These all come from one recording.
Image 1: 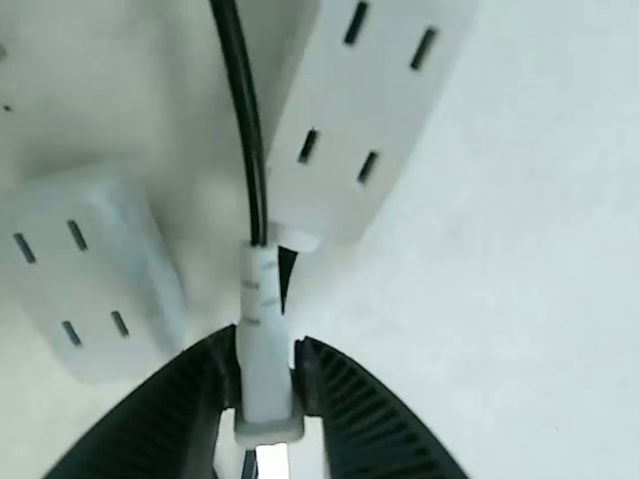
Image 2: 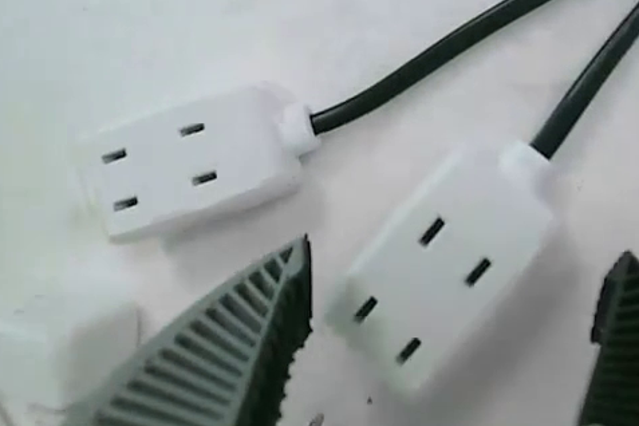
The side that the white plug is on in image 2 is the left.
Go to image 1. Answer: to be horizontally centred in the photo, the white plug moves right.
